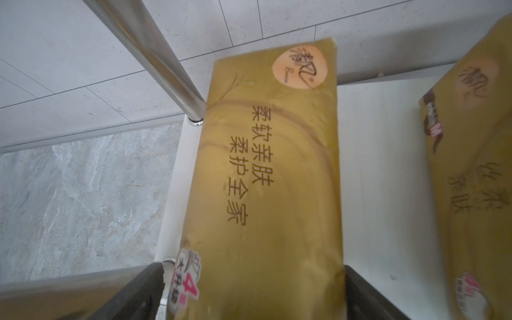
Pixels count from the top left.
| the shiny shelf post seen at (155, 55) relative to gripper | Left: 7 cm, then up: 10 cm, then forward: 10 cm. |
